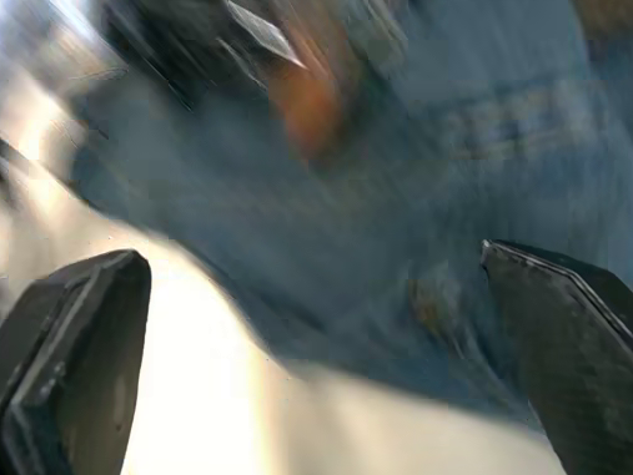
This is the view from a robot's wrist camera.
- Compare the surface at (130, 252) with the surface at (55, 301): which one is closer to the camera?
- The surface at (55, 301) is in front.
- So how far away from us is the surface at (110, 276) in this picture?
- The depth is 8 centimeters.
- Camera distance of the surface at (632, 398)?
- Looks like 6 centimeters.
